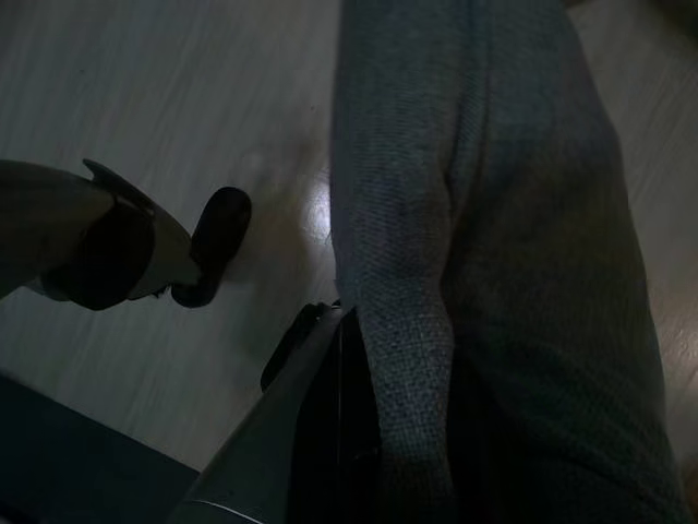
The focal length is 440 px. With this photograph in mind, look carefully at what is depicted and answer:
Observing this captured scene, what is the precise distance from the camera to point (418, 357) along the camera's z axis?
71 millimetres

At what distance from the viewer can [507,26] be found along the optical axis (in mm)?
120

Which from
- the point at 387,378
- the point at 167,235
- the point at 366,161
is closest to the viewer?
the point at 387,378

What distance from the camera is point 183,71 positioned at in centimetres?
65.0

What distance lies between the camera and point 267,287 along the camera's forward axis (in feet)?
2.12

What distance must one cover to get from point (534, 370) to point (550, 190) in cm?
4.9

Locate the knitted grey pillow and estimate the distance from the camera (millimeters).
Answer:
(491,218), 114 millimeters

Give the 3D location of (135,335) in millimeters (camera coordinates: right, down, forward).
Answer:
(-325, 120, 672)

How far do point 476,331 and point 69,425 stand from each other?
0.75m

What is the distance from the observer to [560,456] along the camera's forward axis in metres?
0.09

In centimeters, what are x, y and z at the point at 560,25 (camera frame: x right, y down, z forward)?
(6.1, -6.7, 12.7)

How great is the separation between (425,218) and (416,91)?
3.4 centimetres

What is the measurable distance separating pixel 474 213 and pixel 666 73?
0.66 meters

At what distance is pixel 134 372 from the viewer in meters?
0.67

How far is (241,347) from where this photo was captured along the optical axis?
2.134 feet

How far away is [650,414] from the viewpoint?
103 mm

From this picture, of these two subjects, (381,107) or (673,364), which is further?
(673,364)

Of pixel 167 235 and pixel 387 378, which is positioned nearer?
pixel 387 378
